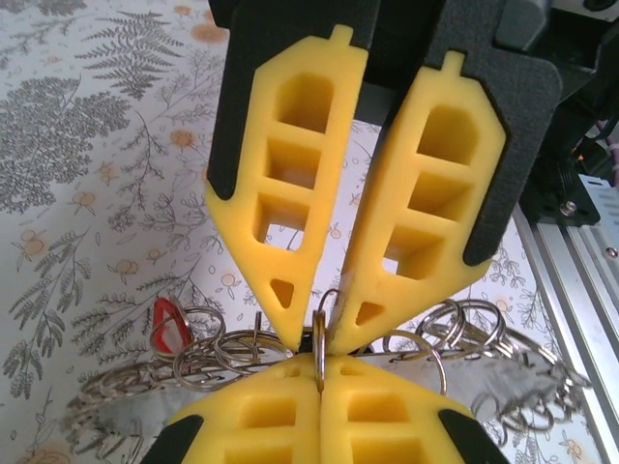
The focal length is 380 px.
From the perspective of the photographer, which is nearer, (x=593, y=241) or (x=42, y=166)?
(x=42, y=166)

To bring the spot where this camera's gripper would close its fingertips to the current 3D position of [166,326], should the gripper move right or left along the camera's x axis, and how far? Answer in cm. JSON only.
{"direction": "left", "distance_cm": 9.1}

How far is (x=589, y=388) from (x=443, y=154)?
0.27 m

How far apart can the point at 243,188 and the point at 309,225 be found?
0.01m

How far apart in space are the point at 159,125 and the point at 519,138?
0.32 metres

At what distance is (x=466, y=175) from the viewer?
72 mm

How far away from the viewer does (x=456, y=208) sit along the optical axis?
0.249ft

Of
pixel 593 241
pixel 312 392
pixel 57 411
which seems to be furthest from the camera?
pixel 593 241

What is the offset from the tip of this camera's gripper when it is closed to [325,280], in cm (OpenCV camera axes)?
(0.7, 0.0, 17.6)

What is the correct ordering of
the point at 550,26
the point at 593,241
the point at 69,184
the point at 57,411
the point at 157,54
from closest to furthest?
the point at 550,26
the point at 57,411
the point at 69,184
the point at 593,241
the point at 157,54

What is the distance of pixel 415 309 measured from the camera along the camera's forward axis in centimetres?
7.7

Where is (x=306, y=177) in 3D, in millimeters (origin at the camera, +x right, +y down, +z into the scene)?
(-1, -12, 83)

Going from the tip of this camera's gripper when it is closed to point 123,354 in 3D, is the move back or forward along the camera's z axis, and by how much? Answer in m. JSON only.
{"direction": "forward", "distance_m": 0.126}

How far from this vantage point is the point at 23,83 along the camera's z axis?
33.3cm

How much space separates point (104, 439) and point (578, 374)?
0.30 meters

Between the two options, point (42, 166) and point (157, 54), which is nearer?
point (42, 166)

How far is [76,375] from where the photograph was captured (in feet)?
0.69

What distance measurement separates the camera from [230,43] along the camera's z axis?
0.231 feet

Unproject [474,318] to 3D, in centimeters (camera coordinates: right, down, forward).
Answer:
(11.7, 6.2, 27.2)

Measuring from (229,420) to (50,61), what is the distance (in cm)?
42.4

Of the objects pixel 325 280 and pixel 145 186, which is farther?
pixel 145 186

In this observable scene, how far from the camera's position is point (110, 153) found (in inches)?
11.97

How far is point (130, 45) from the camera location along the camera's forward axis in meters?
0.39

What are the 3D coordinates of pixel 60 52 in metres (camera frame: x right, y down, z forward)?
(-0.247, -0.177, 0.366)

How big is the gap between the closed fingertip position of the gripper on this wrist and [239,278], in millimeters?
175

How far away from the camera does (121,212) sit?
275 millimetres
